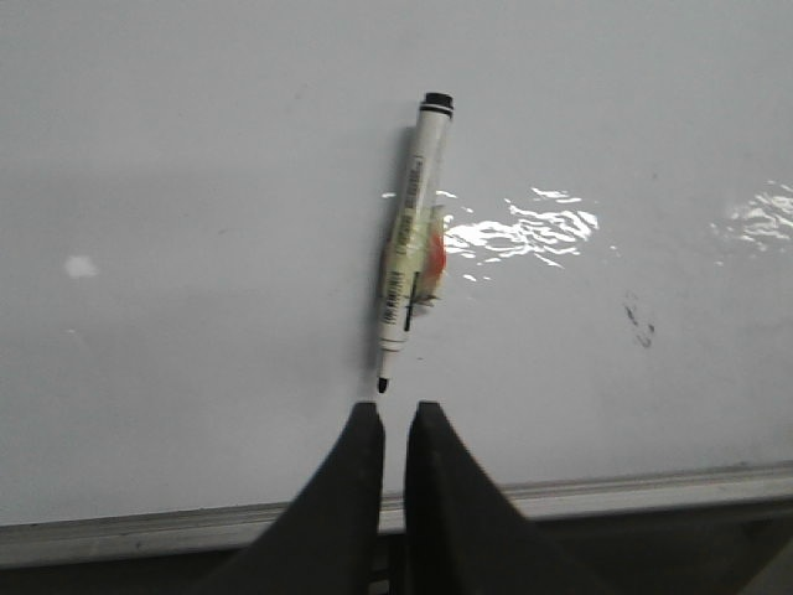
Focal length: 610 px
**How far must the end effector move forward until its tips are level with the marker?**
158 mm

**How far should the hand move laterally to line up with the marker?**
8 mm right

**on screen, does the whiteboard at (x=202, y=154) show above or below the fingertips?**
above

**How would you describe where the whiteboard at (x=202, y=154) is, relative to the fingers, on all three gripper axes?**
86 mm left / 24 mm up / 184 mm forward

